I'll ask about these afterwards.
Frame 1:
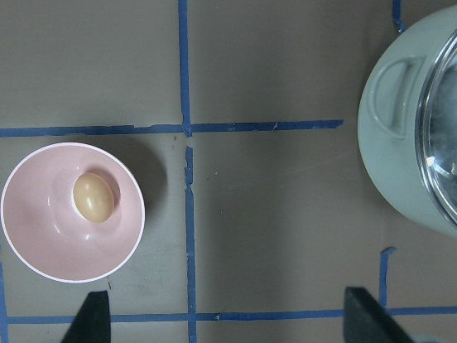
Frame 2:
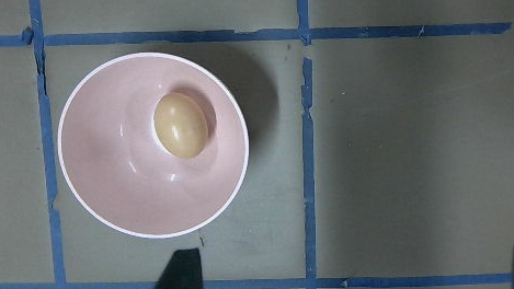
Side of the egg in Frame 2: left.
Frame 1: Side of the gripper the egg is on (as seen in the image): left
